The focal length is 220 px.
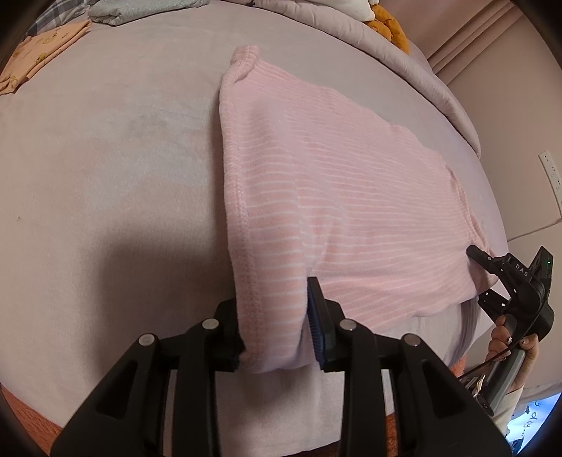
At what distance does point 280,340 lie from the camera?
0.079m

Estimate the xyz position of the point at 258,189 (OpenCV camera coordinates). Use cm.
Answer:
(-1.2, -2.0, 10.5)

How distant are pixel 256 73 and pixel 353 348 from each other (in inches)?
8.86

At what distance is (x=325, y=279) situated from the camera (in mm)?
127

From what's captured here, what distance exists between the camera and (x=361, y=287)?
0.136m

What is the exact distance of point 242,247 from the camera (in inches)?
3.71

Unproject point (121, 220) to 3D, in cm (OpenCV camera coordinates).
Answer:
(-8.9, -0.6, 9.5)

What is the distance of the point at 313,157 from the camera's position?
0.154 m

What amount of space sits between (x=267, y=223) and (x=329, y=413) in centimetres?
12.7

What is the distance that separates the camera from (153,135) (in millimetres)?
119

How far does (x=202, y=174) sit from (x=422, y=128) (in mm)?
431

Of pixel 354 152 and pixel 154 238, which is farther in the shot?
pixel 354 152

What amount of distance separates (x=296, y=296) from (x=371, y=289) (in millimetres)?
79

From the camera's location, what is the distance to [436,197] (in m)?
0.236

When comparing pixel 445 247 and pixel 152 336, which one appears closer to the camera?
pixel 152 336

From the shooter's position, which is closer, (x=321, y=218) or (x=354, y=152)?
(x=321, y=218)

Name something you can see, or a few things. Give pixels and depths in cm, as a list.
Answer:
- lilac bedspread (105, 176): 9.7 cm
- pink striped garment (334, 183): 15.5 cm

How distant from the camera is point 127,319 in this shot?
3.17 inches
